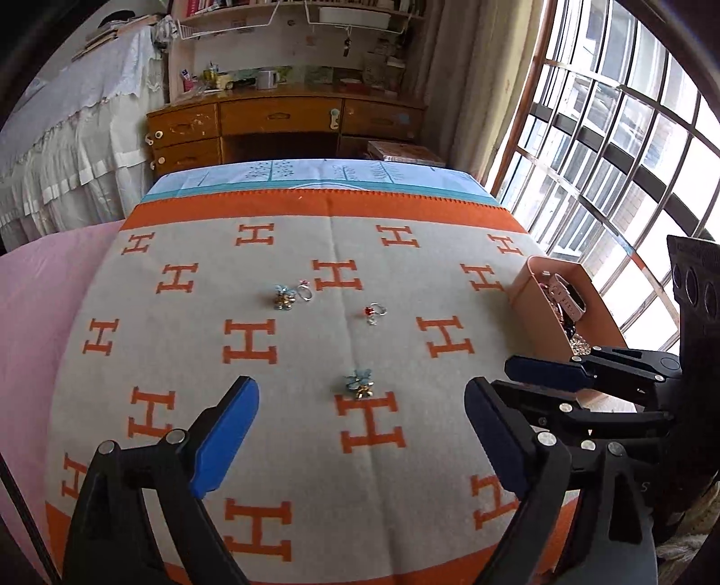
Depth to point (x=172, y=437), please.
2.6 inches
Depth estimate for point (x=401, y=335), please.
9.5 inches
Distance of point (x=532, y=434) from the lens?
2.8 inches
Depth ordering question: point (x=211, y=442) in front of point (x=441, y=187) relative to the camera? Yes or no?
yes
